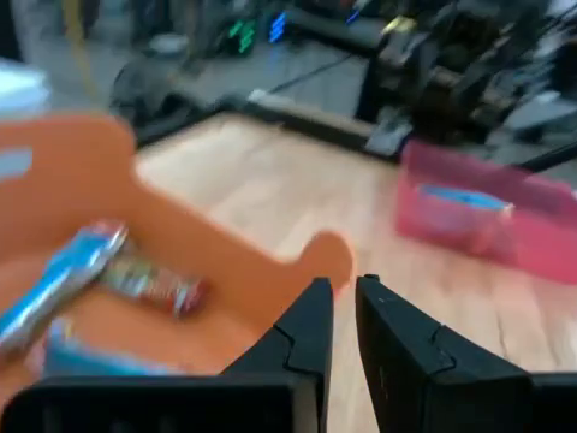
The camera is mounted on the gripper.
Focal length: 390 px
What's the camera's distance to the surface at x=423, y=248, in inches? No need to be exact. 19 inches
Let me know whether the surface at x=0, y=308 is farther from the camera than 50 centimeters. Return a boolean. False
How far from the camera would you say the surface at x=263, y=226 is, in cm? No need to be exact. 47 centimeters
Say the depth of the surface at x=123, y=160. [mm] 346 millimeters
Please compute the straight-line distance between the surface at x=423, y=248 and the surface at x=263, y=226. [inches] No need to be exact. 8 inches
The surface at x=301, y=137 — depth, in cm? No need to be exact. 73 centimeters
